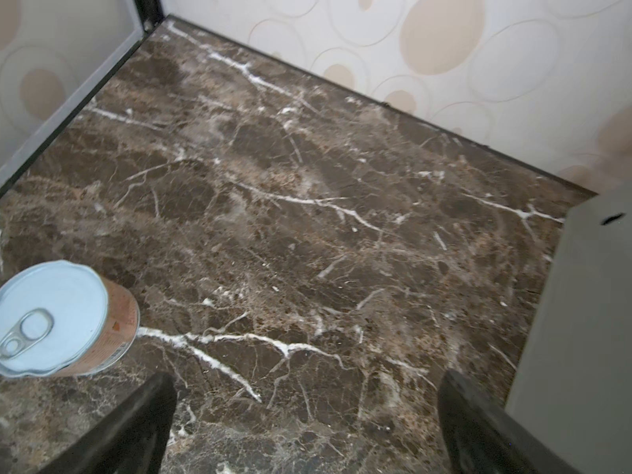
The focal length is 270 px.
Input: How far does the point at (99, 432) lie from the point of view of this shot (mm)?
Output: The depth is 65 millimetres.
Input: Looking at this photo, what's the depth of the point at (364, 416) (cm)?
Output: It's about 25.8 centimetres away.
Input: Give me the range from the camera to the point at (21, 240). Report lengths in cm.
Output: I'd estimate 24.2 centimetres.
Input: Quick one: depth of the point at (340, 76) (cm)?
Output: Looks like 45.1 centimetres.
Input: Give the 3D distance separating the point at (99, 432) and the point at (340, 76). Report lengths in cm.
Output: About 49.8 centimetres apart.
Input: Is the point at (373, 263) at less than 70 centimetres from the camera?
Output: yes
